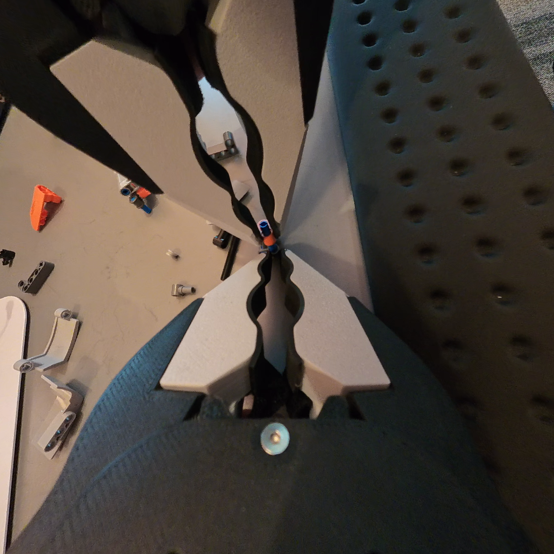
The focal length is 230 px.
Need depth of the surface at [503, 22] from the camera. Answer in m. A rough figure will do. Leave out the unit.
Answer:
0.13
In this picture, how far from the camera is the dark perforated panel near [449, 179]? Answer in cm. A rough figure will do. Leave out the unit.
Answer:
12
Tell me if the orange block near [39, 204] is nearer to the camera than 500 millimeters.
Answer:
Yes.
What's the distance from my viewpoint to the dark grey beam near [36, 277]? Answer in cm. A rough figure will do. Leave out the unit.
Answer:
20
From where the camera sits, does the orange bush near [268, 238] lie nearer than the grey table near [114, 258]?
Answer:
Yes.
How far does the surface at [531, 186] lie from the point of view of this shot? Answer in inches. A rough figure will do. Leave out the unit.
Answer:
4
